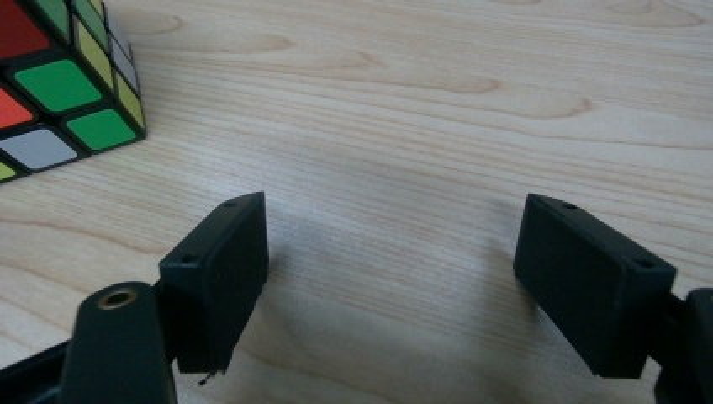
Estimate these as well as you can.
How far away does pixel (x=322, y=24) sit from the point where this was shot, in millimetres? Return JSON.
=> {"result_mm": 153}
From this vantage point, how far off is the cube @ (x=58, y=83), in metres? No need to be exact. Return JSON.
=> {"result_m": 0.10}
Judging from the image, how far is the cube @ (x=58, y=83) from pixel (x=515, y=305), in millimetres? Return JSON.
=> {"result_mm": 136}
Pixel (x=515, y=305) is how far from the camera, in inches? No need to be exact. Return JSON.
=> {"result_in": 4}
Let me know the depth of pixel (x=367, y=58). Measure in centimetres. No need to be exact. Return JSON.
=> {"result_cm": 14}
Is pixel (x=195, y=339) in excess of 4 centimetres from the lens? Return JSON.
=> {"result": true}
